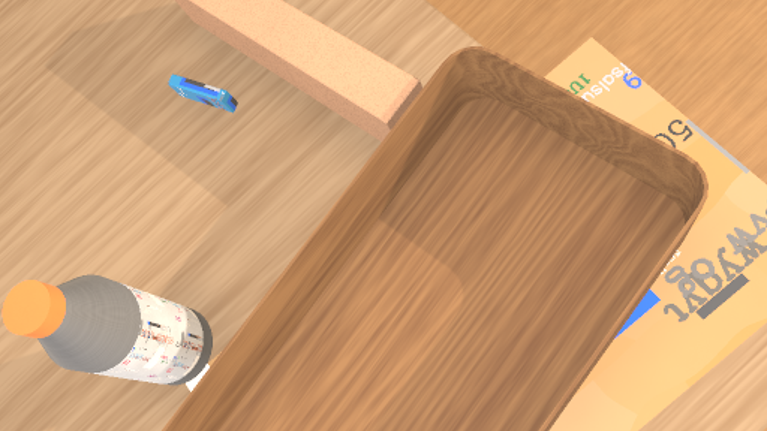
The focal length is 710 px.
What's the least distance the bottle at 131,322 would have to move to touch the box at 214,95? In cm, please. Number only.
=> 16.1
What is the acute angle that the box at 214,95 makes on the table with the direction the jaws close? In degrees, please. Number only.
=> 24
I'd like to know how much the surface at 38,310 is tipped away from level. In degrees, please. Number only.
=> 1
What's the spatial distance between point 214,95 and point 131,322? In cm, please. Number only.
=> 21.0
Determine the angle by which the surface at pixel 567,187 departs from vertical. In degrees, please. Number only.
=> 90
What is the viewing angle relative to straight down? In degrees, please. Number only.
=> 22
